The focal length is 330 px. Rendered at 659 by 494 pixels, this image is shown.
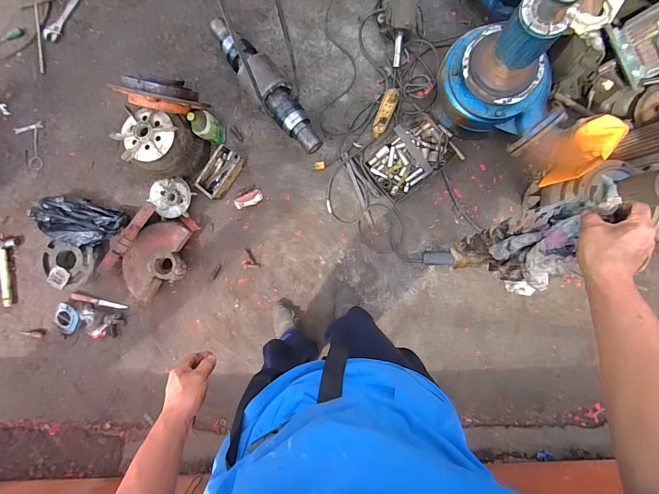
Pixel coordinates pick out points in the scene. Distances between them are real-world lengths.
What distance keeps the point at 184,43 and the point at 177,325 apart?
1.25 m

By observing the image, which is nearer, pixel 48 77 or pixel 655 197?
pixel 655 197

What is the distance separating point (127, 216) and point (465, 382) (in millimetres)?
1574

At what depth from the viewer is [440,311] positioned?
53.34 inches

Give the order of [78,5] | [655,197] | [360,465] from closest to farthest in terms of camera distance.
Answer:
[360,465], [655,197], [78,5]

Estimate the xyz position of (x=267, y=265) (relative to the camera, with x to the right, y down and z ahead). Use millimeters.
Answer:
(-264, 81, 1404)

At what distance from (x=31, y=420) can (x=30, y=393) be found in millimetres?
114

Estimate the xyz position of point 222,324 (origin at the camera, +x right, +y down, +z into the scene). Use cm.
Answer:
(-45.9, 33.3, 140.8)

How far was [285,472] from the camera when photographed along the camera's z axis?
295 millimetres

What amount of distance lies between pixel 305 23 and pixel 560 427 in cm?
196.0

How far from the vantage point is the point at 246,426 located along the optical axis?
47.6cm

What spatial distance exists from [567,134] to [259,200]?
113.9cm

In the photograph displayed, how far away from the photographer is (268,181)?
1412 mm

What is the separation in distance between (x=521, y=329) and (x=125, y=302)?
168.1 cm

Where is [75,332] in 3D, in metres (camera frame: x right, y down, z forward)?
(-1.099, 0.372, 1.421)

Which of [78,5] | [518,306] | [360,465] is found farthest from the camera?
[78,5]

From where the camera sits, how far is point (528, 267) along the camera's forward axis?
625 mm

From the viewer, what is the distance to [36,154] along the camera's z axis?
57.57 inches

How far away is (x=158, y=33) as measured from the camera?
146.2 centimetres

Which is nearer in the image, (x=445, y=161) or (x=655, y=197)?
(x=655, y=197)

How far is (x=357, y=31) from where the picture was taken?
1.43m

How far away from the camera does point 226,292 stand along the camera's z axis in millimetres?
1413

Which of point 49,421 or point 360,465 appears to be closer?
point 360,465
